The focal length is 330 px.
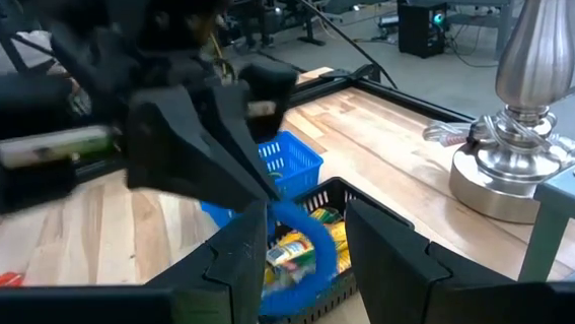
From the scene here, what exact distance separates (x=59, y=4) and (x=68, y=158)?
0.318 ft

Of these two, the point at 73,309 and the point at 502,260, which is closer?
the point at 73,309

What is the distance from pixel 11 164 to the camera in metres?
0.14

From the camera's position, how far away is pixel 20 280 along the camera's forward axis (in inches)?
15.49

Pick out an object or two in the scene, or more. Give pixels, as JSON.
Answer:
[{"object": "black tray", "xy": [339, 207]}]

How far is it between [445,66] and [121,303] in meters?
3.36

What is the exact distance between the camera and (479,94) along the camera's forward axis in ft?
7.76

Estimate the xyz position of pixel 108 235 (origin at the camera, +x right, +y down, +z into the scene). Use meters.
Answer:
(-0.244, 0.099, 0.443)

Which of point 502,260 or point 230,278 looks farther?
point 502,260

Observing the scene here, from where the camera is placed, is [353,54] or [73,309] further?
[353,54]

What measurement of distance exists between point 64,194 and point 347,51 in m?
3.70

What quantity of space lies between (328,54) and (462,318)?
379.2 cm

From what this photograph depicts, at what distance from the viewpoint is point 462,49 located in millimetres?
3253

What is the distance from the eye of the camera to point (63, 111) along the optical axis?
0.15 m

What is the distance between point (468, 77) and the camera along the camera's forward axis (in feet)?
8.70

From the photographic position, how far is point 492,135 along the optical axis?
0.36m

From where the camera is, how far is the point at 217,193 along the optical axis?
164mm

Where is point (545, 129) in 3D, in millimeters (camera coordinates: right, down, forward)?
(249, -31, 323)
